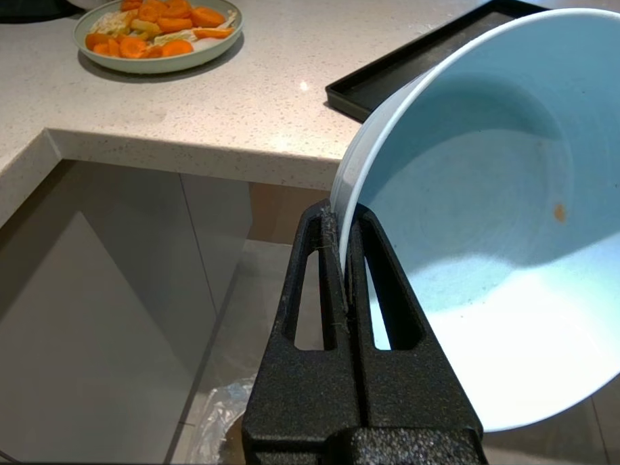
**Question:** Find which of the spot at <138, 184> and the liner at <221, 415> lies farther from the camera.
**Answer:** The liner at <221, 415> is more distant.

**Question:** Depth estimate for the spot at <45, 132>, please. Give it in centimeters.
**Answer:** About 42.0 centimeters.

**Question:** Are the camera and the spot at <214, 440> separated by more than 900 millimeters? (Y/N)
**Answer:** N.

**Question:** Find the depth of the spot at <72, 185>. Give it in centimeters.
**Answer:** It's 49.0 centimeters away.

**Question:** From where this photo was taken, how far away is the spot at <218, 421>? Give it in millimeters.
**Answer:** That's 724 millimeters.

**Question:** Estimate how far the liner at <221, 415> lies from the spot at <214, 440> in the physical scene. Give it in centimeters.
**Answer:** Close to 4.1 centimeters.

